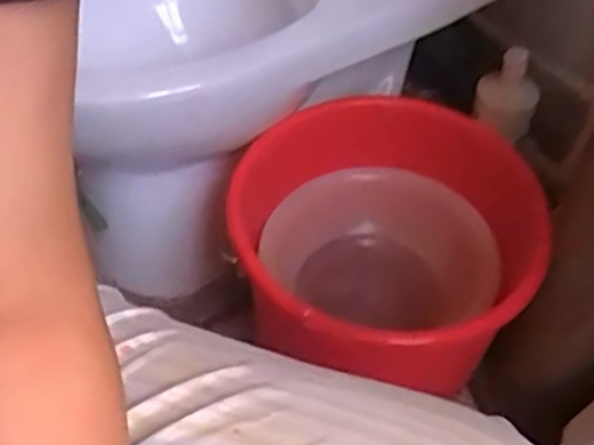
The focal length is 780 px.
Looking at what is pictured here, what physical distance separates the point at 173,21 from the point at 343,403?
2.158 feet

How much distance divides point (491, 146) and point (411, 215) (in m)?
0.117

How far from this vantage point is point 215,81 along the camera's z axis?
0.831 m

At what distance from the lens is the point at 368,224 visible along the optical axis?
2.811 ft

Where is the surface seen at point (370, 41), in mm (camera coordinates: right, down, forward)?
(77, -188, 813)

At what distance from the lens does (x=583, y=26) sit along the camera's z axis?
3.078 feet

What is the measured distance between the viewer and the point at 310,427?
0.338 meters

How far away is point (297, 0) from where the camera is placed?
0.827m

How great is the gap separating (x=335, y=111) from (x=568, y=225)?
0.864 ft

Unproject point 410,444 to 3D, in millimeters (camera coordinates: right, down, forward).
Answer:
(47, 91, 320)

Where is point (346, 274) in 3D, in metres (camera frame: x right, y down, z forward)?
(0.055, 0.058, 0.869)

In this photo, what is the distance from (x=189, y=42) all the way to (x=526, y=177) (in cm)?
40.7

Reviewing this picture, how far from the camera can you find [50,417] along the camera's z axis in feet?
1.017

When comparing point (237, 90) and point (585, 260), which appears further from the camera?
point (237, 90)

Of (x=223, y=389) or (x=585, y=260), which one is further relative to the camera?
(x=585, y=260)

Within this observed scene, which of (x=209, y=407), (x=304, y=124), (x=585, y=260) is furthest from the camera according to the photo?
(x=304, y=124)

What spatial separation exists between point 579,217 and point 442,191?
16.3cm

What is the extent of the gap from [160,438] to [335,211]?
0.536m

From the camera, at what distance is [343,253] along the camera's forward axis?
870 millimetres

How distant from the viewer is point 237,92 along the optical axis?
2.705 ft

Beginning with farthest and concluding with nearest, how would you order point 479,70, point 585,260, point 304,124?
point 479,70
point 304,124
point 585,260

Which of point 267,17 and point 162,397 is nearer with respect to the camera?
point 162,397

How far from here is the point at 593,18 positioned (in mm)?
921
